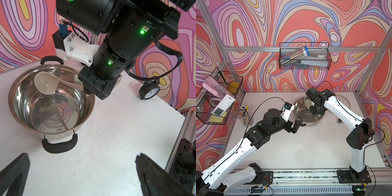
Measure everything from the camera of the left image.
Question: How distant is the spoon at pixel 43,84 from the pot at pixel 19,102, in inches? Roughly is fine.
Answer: Roughly 5 inches.

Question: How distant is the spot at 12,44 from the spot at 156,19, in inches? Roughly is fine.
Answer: Roughly 23 inches.

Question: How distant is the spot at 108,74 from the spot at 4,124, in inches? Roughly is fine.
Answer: Roughly 15 inches.

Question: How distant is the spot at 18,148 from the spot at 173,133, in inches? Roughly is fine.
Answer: Roughly 24 inches.

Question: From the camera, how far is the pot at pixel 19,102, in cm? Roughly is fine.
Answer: Depth: 31 centimeters.

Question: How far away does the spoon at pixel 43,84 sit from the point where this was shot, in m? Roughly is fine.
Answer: About 0.40 meters from the camera.

